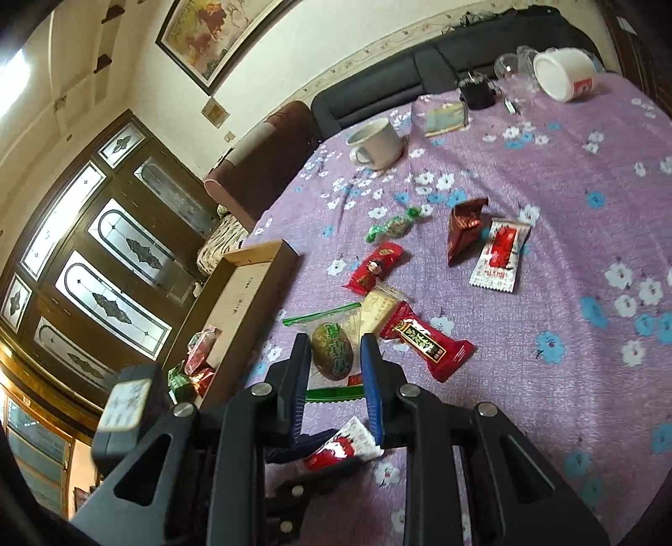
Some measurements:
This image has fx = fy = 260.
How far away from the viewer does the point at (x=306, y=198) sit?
491 millimetres
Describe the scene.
A dark gripper reaches over a purple floral cloth scattered with wrapped sweets and small packets. An open cardboard box holds a few more sweets, and mugs sit towards the far end. Behind are a dark padded seat, a framed picture and a wooden door with decorative glass panels.
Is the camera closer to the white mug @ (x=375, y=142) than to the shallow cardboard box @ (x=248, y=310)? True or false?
False
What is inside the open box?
A few wrapped sweets
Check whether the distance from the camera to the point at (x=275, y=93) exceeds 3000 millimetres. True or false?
False
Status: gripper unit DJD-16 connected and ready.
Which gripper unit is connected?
The connected gripper unit is DJD-16.
